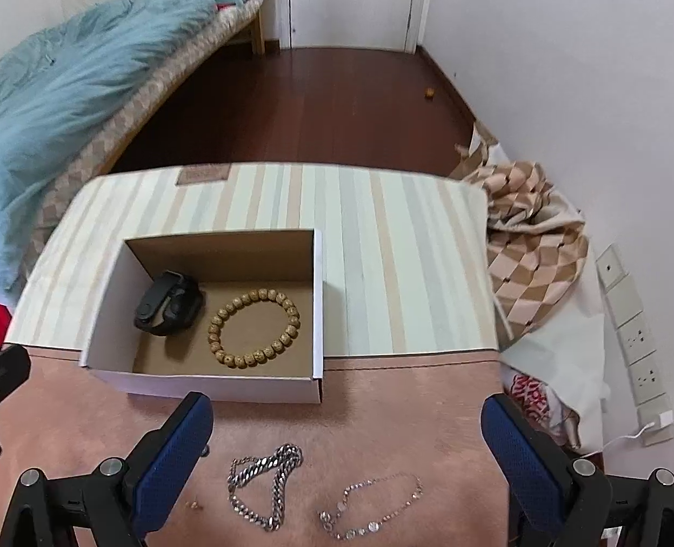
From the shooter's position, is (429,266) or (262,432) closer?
(262,432)

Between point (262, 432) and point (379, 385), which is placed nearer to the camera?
point (262, 432)

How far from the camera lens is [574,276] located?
55.7cm

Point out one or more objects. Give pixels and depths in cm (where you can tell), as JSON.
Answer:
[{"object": "checkered cloth", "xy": [533, 236], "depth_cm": 65.7}, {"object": "black watch", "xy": [167, 302], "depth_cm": 24.6}, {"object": "wooden bead bracelet", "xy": [254, 325]}, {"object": "white cardboard box", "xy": [219, 385], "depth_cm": 20.3}, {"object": "thick silver chain", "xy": [265, 478]}, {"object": "thin beaded chain", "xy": [373, 499]}]

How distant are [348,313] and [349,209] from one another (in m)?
0.131

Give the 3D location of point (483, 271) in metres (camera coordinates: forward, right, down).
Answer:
(0.331, 0.155, -0.004)

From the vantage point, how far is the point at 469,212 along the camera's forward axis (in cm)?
38.4

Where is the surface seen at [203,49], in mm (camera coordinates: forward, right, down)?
(908, -468, -798)

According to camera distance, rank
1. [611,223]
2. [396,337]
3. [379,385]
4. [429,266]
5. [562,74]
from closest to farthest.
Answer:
[379,385], [396,337], [429,266], [611,223], [562,74]

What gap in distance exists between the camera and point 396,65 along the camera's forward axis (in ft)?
5.801

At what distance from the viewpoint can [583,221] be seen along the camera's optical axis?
56.0 cm

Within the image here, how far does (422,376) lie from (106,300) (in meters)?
0.270

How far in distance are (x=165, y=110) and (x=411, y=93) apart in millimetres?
1264

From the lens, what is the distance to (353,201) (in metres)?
0.379

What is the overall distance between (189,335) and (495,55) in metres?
1.394

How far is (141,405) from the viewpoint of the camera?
23.8cm

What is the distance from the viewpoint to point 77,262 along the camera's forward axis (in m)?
0.324

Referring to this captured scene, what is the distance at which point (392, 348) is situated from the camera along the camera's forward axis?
278 mm
